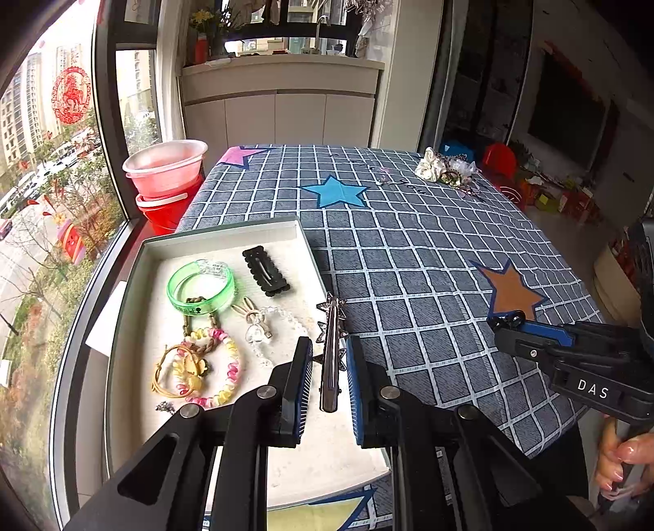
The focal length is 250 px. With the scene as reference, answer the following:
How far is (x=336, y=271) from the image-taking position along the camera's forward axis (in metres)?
0.296

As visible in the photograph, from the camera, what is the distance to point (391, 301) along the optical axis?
27.0 cm

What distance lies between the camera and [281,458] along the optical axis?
15.2 cm

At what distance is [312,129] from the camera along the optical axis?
1291mm

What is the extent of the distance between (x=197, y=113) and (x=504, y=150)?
2076mm

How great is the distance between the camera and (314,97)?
3.744ft

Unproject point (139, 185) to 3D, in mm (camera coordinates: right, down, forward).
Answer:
(-780, -387, 765)

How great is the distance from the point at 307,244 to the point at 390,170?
37.8 centimetres

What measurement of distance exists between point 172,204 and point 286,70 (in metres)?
0.925

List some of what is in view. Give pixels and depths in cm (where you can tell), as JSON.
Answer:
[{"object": "blue checked tablecloth", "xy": [408, 244], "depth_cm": 34.2}, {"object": "pastel coil bracelet", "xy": [213, 367]}, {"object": "green bangle", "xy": [200, 288]}, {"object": "silver star hair clip", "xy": [331, 351], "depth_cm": 12.1}, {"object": "white jewelry box", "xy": [220, 233], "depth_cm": 29.0}, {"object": "clear bead bracelet", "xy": [278, 322]}]

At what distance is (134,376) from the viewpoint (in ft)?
0.563

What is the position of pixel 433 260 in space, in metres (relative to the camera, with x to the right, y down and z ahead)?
(0.141, -0.025, 0.323)

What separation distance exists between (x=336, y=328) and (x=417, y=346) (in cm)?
14.1

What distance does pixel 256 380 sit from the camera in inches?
7.64

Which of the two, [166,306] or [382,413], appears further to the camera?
[166,306]

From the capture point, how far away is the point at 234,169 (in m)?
0.481

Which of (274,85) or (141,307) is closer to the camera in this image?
(141,307)

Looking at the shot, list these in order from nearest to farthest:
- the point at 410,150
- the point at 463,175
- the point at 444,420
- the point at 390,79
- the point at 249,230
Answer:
the point at 444,420
the point at 249,230
the point at 463,175
the point at 390,79
the point at 410,150
